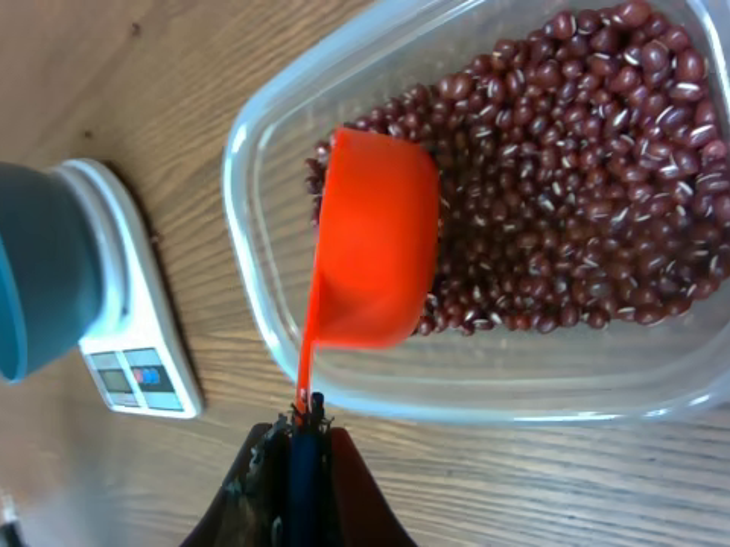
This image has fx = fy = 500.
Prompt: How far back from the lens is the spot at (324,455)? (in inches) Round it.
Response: The depth is 3 inches.

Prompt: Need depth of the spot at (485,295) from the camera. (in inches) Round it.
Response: The depth is 7 inches.

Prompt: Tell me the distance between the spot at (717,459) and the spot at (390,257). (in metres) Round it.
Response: 0.14 metres or so.

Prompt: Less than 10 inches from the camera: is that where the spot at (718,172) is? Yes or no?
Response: yes

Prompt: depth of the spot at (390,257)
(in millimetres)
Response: Its depth is about 121 millimetres.

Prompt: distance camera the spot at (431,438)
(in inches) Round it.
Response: The depth is 10 inches.

